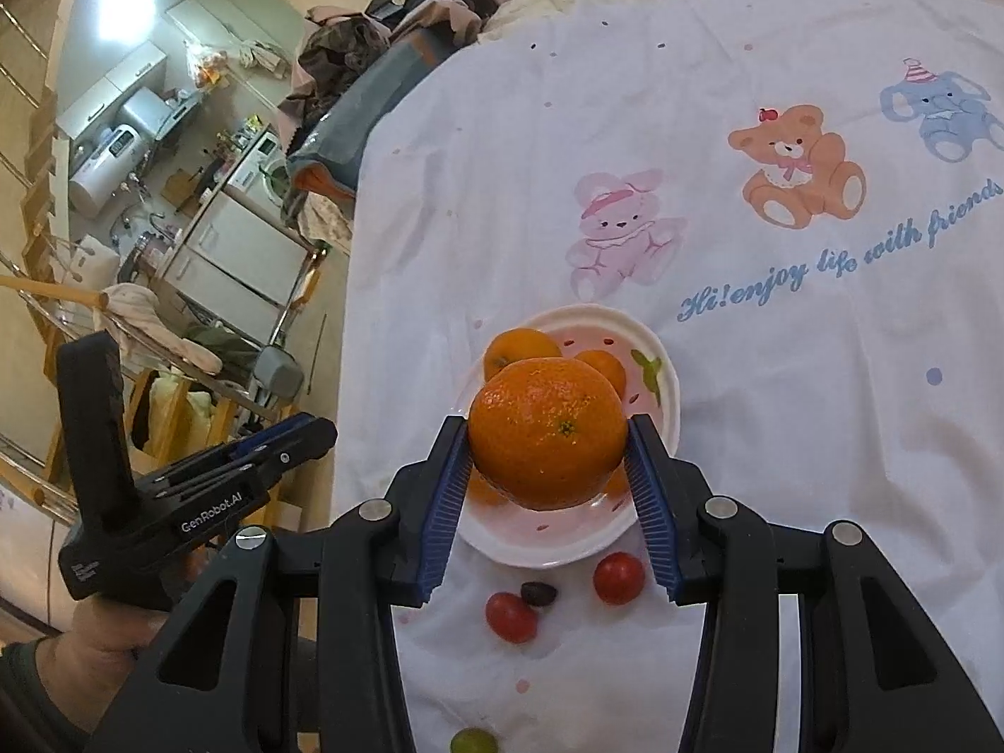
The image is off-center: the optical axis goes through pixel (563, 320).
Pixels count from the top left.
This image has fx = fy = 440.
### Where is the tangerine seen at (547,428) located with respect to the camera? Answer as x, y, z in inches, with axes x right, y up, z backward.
(0.0, -1.1, -4.1)

